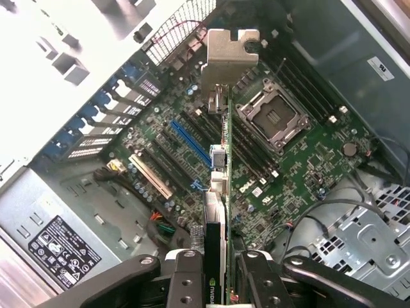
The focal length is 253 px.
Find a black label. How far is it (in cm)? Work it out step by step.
Location: (64, 246)
Edges: (41, 231), (84, 274)
Apparent span = √((84 − 41)² + (274 − 231)²) = 61 px
Real span ≈ 6.2 cm
Depth = focal length × real span / apparent span = 253 × 6.2 / 61 = 25.7 cm
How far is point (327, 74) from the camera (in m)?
0.36
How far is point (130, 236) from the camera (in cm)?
30.4
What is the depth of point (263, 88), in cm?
37.5
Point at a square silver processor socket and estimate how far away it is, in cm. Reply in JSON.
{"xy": [275, 115], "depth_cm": 37.7}
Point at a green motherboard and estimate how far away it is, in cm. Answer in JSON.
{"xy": [307, 161], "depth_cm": 38.3}
